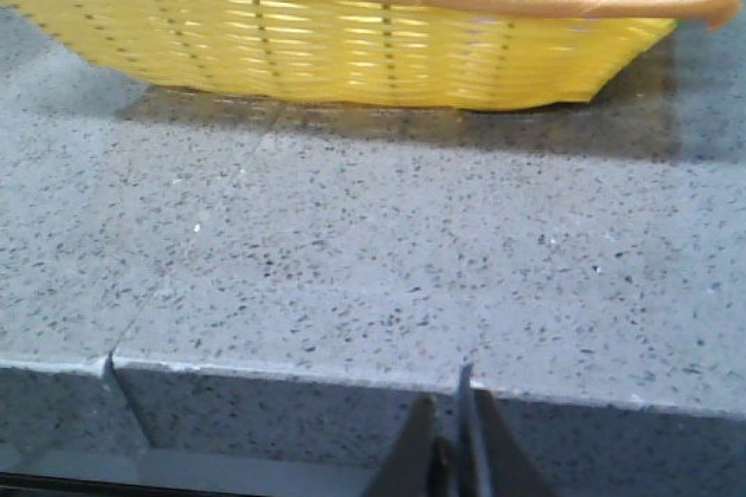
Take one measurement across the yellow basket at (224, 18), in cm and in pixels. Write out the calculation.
Actual size ~ 24.1 cm
Opposite edges: (40, 26), (673, 26)
Size in the image = 673 - 40 = 633 px
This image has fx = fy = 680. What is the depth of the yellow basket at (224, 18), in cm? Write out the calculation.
Depth = focal length * actual size / size in the image = 680 * 24.1 / 633 = 25.9 cm
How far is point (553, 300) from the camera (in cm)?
19.5
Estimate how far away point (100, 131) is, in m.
0.283
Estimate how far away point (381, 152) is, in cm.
26.2
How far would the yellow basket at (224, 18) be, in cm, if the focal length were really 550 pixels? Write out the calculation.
Depth = focal length * actual size / size in the image = 550 * 24.1 / 633 = 20.9 cm
